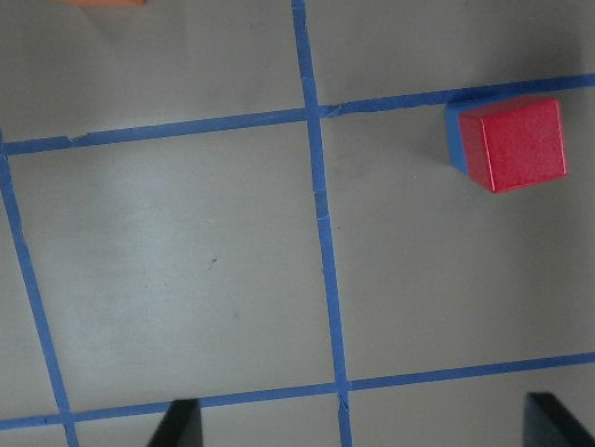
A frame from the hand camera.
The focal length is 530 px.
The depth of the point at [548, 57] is 39.7 cm.
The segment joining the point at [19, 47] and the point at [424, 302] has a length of 37.6 cm.
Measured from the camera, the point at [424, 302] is 45.1 cm away.
